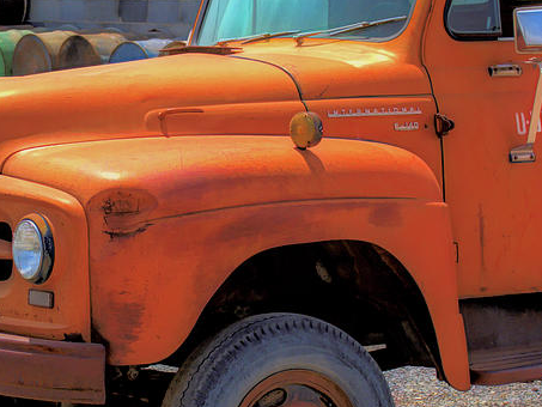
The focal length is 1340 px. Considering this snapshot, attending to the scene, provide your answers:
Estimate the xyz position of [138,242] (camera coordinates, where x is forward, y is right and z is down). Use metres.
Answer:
(3.65, -0.36, 0.11)

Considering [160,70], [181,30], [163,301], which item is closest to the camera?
[163,301]

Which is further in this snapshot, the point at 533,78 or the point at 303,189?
the point at 533,78

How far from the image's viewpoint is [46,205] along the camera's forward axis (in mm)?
3687

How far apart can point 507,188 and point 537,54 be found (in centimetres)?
49

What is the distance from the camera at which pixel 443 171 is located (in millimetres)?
4454

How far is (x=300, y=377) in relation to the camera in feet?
13.1

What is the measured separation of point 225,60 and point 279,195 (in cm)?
77

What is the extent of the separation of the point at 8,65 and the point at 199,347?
8.15m

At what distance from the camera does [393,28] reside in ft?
15.1

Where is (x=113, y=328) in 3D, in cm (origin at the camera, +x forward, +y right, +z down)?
(366, -43, 34)

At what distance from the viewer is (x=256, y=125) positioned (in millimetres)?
4218

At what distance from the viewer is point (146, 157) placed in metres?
3.83

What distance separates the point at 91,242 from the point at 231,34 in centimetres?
171

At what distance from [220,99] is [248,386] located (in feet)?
3.07

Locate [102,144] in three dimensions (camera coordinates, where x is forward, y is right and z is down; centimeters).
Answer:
(401, -50, -18)

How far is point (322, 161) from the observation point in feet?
13.3

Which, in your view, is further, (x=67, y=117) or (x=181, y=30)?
(x=181, y=30)

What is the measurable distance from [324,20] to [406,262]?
1.07 metres

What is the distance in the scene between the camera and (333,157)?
4079 mm

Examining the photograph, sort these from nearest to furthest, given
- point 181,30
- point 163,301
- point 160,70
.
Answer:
point 163,301
point 160,70
point 181,30

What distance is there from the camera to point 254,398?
392 cm

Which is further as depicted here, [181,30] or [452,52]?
[181,30]
